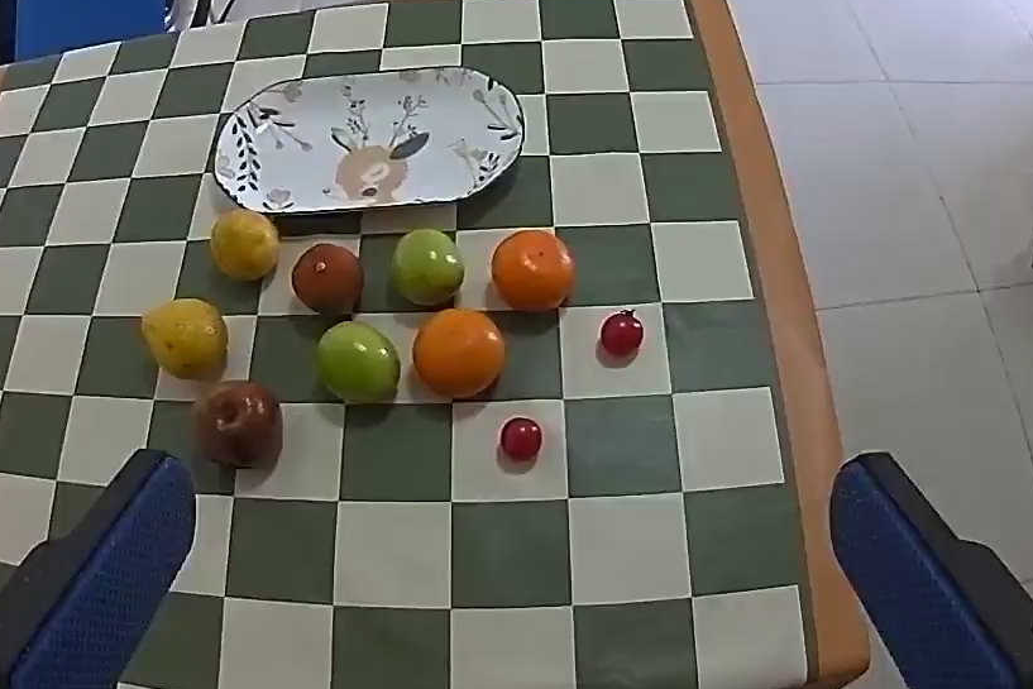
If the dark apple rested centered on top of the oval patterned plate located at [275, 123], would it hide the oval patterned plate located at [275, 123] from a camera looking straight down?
no
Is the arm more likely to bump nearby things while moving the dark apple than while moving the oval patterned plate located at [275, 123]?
no
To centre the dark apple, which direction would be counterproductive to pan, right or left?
right
